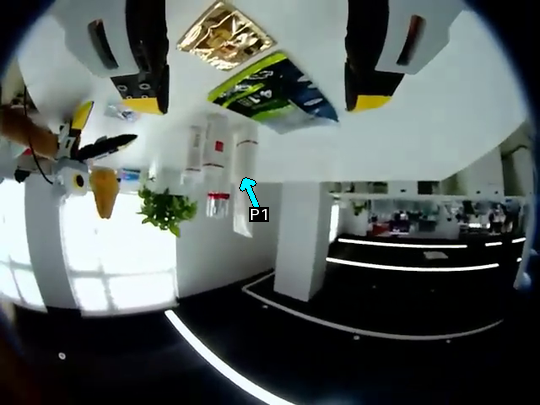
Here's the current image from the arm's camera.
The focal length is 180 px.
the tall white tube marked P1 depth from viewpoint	28.5cm
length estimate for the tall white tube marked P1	18.4cm
